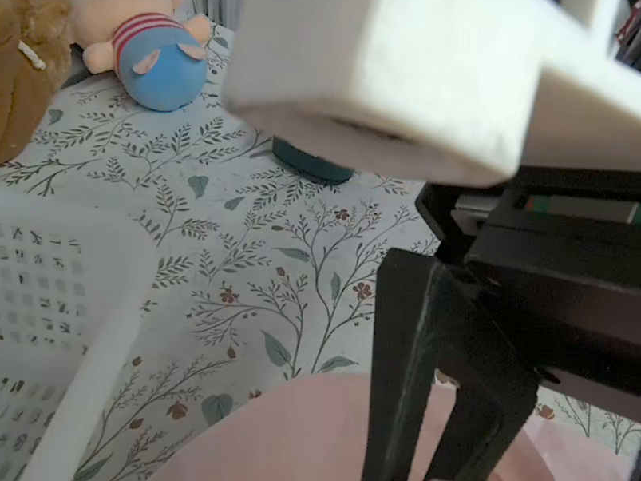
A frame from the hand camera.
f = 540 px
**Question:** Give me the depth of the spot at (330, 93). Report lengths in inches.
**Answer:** Close to 2.3 in.

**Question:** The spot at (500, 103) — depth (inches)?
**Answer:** The camera is 2.4 in from the spot at (500, 103).

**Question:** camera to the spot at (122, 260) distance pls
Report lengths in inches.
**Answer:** Estimated at 12.1 in.

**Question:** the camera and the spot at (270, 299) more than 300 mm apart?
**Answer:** Yes.

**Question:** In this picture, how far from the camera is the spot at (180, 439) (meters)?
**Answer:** Around 0.332 m.

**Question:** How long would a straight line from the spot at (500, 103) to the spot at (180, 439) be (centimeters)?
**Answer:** 31.7 cm or so.

